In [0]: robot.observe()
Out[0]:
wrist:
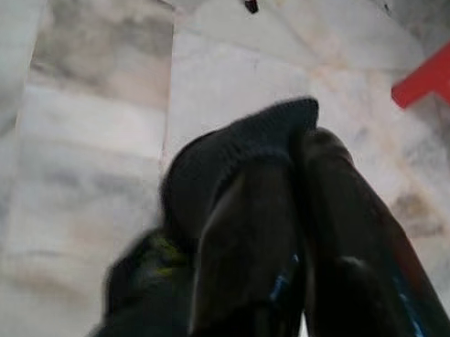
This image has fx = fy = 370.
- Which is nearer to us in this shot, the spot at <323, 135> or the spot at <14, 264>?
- The spot at <323, 135>.
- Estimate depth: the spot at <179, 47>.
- 86.1 centimetres.
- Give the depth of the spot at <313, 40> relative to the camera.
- 90.0 centimetres.
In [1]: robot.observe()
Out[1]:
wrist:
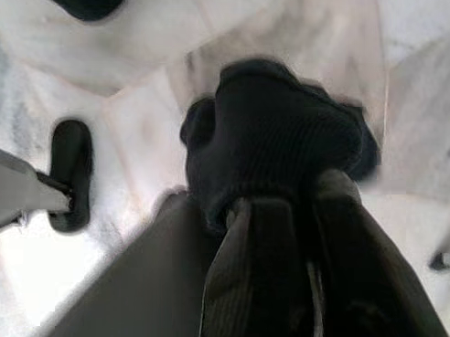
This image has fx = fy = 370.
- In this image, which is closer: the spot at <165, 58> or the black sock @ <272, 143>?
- The black sock @ <272, 143>.
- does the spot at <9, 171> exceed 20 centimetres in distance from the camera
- Yes.
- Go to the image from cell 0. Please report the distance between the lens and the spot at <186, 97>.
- 82.2 centimetres.
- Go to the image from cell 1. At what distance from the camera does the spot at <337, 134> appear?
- 9.9 centimetres.
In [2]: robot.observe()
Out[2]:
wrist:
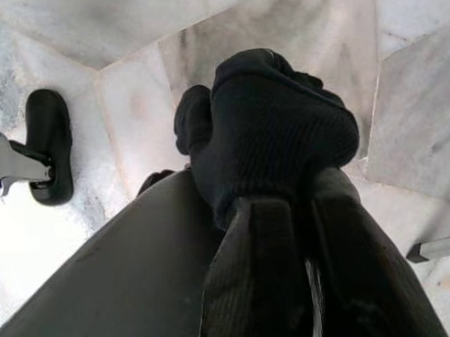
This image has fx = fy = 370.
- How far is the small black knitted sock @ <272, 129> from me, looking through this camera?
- 9.0 centimetres.
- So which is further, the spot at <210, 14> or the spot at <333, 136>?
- The spot at <210, 14>.
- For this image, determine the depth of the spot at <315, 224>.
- 6.8 centimetres.
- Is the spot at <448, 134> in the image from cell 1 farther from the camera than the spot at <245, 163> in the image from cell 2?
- Yes.
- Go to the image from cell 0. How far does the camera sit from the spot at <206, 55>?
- 86.2 centimetres.
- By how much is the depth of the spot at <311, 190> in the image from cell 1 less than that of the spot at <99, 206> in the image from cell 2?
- 54.8 centimetres.
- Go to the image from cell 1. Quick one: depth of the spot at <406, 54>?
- 57.0 centimetres.
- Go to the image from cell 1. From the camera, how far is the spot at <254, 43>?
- 58.3 centimetres.
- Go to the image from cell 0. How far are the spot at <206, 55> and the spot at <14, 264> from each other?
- 58.1 centimetres.
